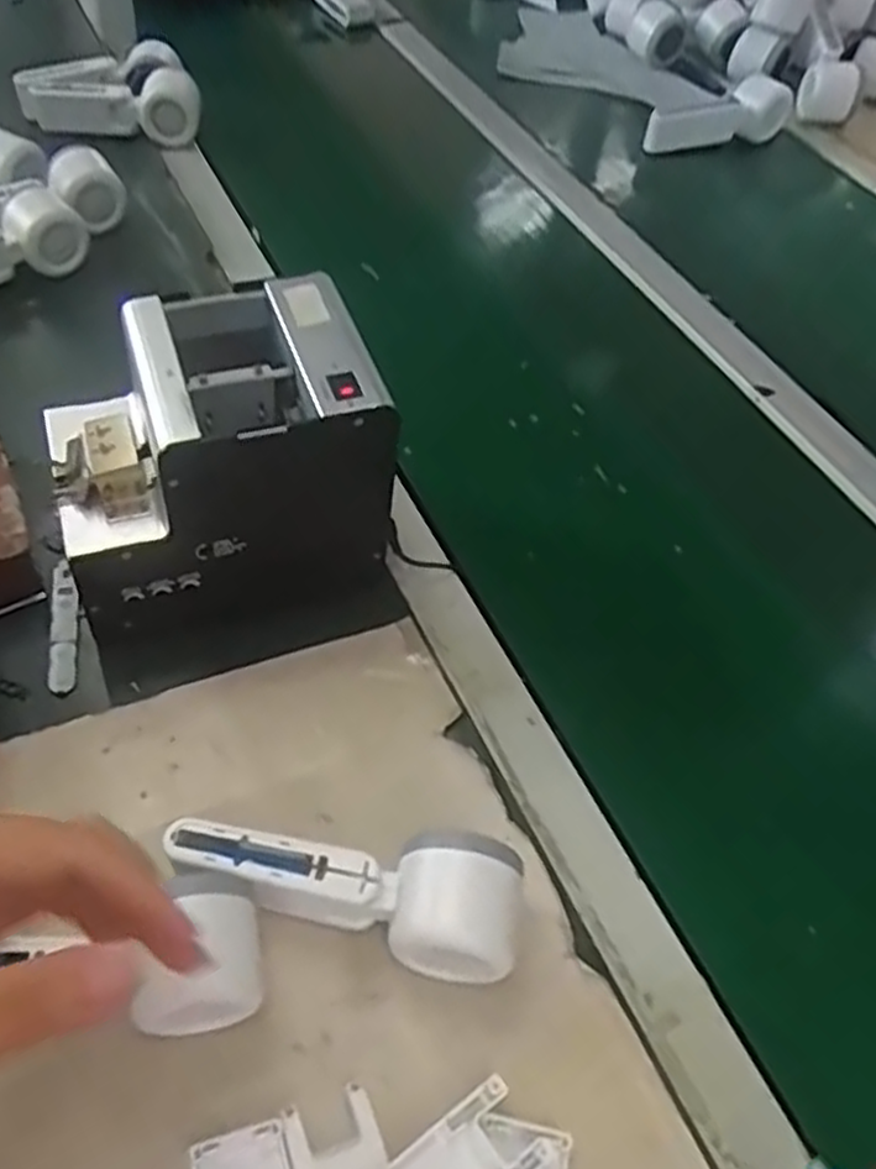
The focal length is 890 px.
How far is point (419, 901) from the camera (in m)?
0.402
